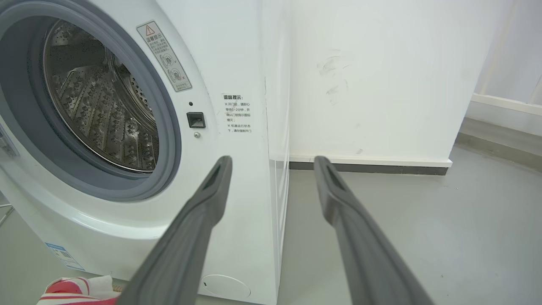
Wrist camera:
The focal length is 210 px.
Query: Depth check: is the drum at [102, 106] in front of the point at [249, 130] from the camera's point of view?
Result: no
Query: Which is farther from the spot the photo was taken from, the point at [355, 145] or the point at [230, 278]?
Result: point at [355, 145]
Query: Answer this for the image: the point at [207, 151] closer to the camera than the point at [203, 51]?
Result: no
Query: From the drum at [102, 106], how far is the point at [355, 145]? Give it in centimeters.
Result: 91.2
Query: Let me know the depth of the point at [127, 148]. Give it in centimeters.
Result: 63.4
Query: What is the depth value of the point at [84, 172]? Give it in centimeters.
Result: 40.3
